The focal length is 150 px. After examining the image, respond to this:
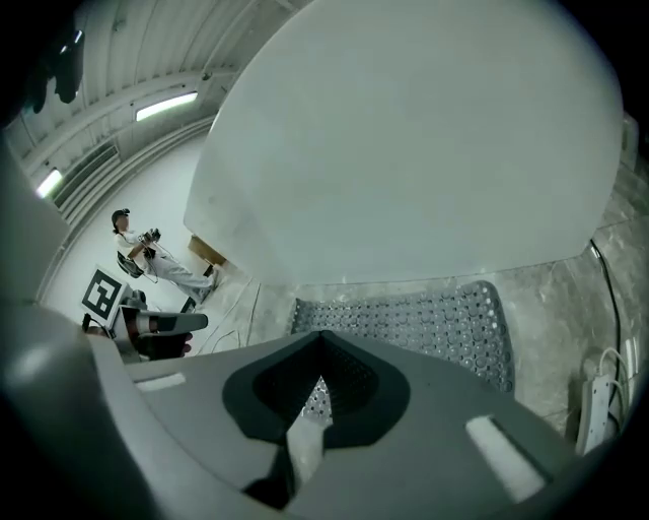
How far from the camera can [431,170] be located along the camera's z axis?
0.21 meters

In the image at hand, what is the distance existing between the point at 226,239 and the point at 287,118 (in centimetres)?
58.7

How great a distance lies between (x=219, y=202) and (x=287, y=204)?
0.927 feet

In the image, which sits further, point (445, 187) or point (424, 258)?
point (424, 258)

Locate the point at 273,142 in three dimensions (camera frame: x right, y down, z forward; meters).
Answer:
(-0.107, -0.238, 0.260)

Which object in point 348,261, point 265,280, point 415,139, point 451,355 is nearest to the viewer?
point 415,139

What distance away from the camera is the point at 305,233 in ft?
1.47

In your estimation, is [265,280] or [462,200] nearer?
[462,200]

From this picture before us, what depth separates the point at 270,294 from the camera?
0.87m

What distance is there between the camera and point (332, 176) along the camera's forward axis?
0.29m

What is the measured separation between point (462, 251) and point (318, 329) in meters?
0.51

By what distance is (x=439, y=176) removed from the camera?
0.698ft

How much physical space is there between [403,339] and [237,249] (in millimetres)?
740

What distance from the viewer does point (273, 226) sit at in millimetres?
469

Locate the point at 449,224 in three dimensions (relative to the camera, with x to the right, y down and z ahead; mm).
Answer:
(266, -74, 273)

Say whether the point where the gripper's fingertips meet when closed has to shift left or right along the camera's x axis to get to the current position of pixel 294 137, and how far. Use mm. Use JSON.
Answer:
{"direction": "left", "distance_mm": 52}

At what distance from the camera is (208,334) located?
101.7 cm

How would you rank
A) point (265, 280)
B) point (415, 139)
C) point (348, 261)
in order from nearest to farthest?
point (415, 139)
point (348, 261)
point (265, 280)

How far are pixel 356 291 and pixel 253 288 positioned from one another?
80.9 centimetres

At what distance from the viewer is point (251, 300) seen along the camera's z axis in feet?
3.11

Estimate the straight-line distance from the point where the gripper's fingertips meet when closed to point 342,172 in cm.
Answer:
28.0

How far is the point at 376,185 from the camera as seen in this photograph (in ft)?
0.89

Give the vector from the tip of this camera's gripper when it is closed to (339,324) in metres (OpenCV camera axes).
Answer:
(0.053, 0.168, 0.390)

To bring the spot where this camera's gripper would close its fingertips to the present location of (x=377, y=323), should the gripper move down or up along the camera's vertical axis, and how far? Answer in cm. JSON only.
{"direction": "down", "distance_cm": 13.7}

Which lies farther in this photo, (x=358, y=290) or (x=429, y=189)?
(x=358, y=290)

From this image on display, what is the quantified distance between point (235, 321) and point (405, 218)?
1098 millimetres

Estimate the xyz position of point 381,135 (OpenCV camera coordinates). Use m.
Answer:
(0.091, -0.200, 0.201)
